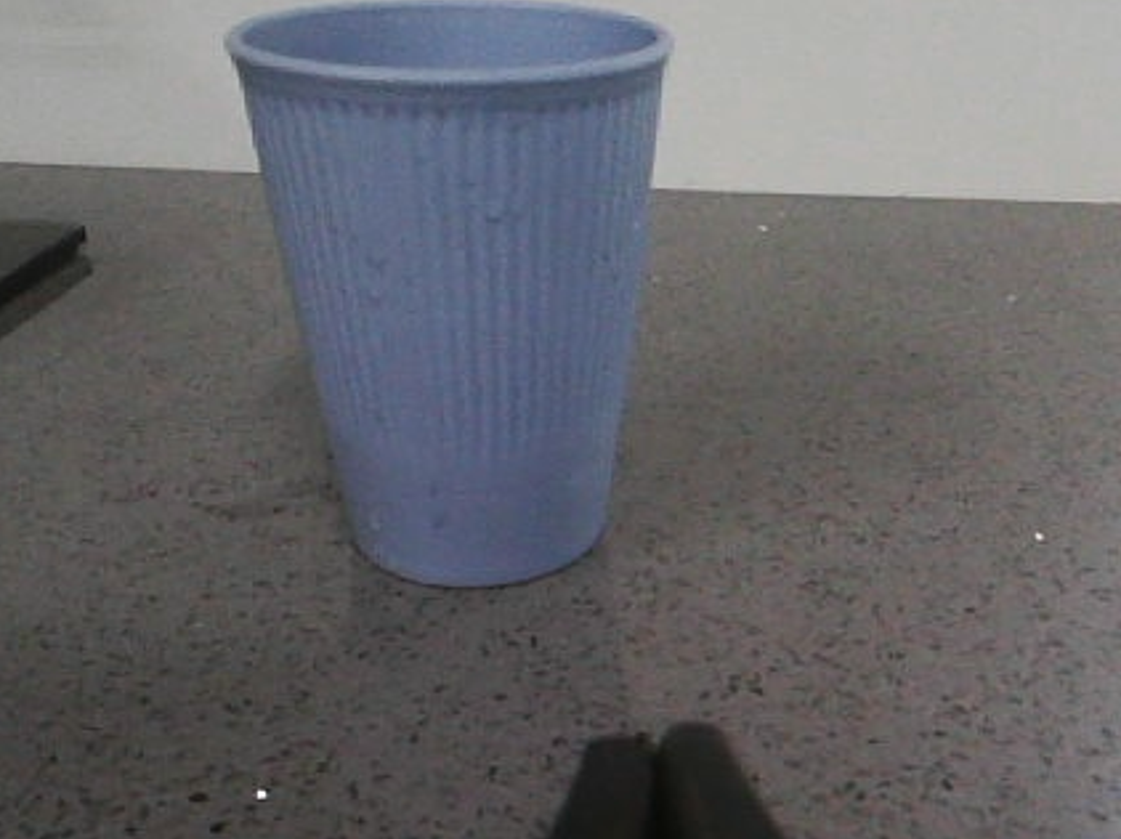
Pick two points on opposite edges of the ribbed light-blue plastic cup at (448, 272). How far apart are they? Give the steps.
Actual size ~ 12.6 cm
Endpoints: (448, 1), (448, 585)
Size in the image = 585 - 1 = 584 px
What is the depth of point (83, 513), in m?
0.30
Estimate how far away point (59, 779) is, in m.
0.22
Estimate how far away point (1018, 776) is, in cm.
22.5
